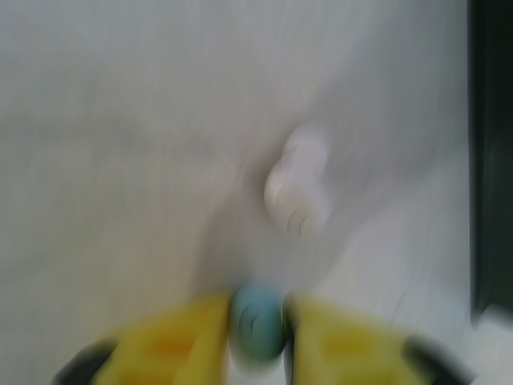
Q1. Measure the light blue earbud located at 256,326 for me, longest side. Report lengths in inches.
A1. 0.8 in

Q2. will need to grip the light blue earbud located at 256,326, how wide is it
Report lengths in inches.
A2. 0.6 in

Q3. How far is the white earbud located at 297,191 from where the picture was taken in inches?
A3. 3.1 in

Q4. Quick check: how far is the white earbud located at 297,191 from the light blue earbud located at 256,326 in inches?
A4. 1.4 in

